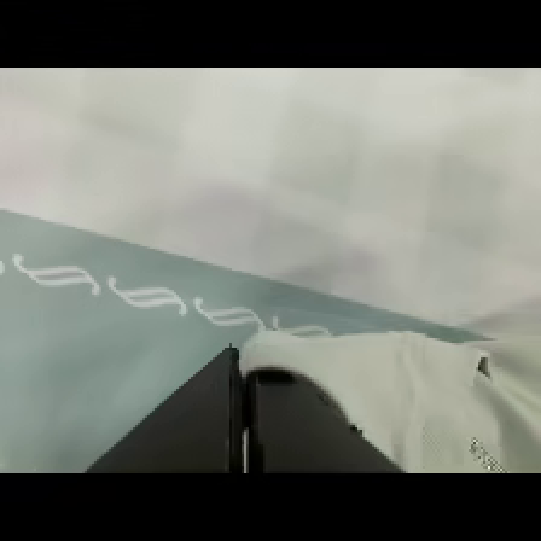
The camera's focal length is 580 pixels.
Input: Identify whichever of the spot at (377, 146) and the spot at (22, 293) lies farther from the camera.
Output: The spot at (377, 146), I'd say.
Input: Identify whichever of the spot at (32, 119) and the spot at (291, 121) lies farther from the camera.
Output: The spot at (291, 121), I'd say.
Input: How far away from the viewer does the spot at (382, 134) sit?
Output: Around 26.8 cm.
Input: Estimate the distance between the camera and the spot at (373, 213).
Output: It's roughly 26.7 cm from the lens.
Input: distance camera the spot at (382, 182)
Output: Somewhere near 26.9 cm.
